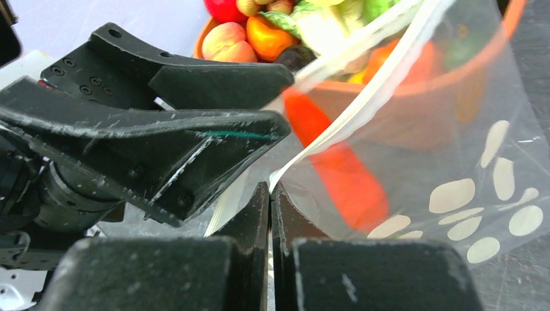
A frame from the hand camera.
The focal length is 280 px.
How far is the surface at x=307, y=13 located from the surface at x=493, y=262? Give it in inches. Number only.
13.3

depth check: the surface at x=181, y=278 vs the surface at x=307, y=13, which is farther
surface at x=307, y=13

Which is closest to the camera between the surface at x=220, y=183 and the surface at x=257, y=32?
surface at x=220, y=183

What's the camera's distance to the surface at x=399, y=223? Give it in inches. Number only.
11.8

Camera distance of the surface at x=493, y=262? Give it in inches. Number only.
11.1

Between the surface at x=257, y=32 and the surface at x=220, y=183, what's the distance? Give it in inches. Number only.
11.8

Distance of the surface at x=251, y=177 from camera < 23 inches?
yep

